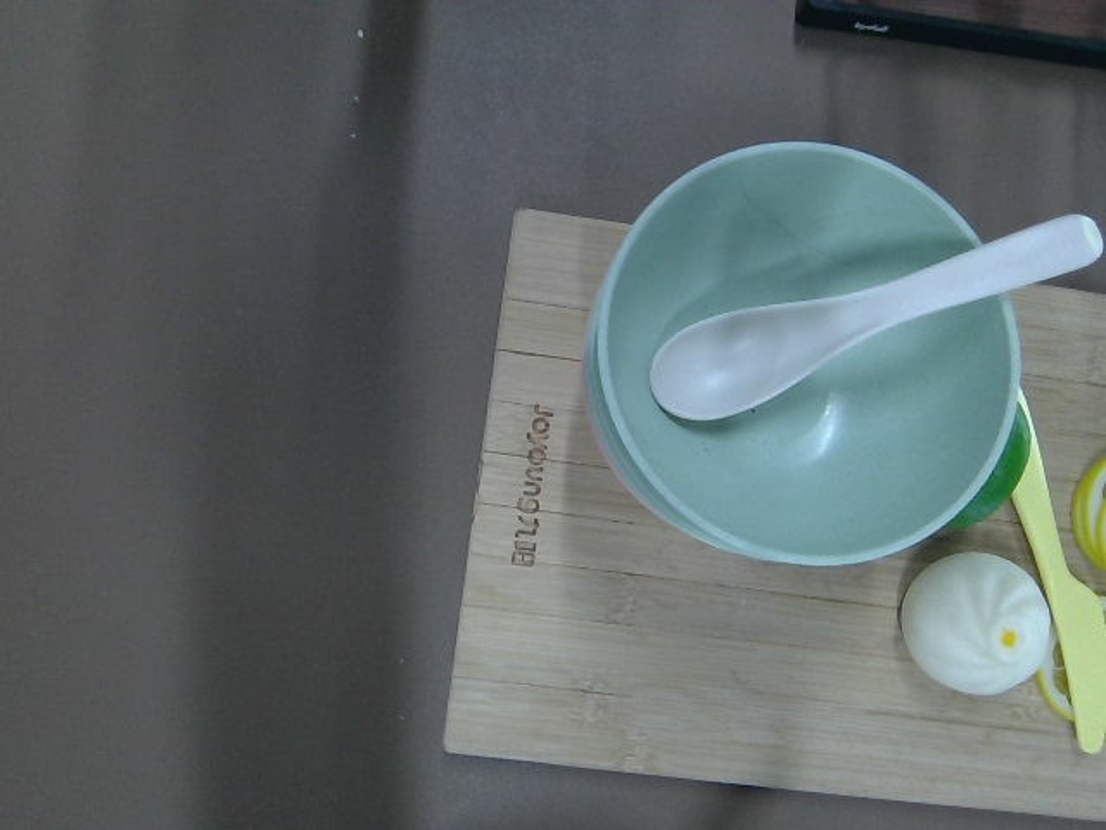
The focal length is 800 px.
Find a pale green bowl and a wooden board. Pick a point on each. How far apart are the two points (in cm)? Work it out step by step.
Pale green bowl: at (854, 466), depth ≈ 29.0 cm
Wooden board: at (628, 647), depth ≈ 35.2 cm
Difference across the image ≈ 11.4 cm
Depth difference = 35.2 − 29.0 = 6.2 cm
Straight-line distance = √(difference across the image² + depth difference²) = √(11.4² + 6.2²) = 13.0 cm
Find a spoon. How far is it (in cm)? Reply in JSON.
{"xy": [731, 362], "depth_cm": 29.2}
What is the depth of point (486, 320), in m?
0.36
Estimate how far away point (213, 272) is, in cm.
35.5
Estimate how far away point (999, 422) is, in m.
0.25
